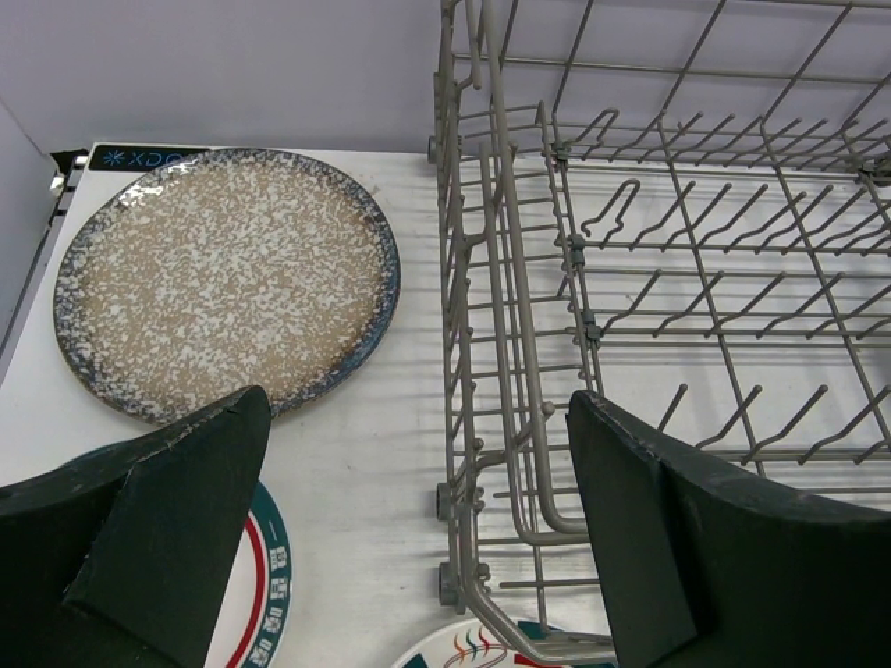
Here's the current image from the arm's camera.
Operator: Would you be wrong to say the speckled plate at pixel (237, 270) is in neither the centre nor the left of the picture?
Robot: Yes
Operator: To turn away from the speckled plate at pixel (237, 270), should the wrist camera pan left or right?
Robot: Right
